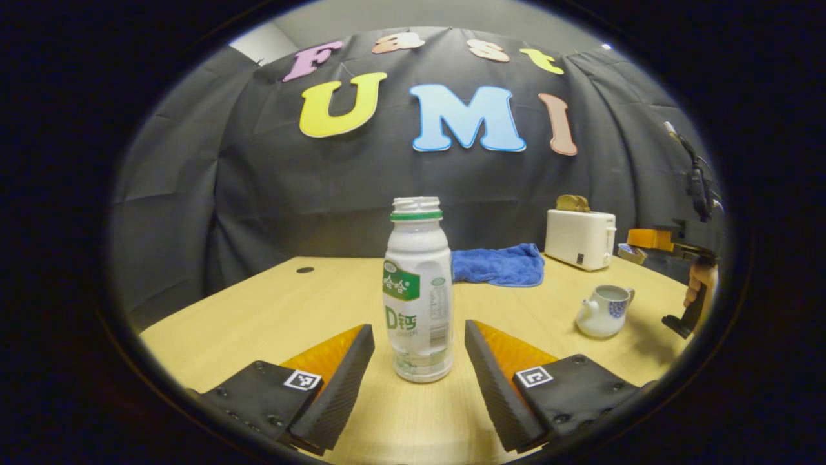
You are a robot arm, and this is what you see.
[INFO] the white bottle at (417,281) real width (centimetres): 5
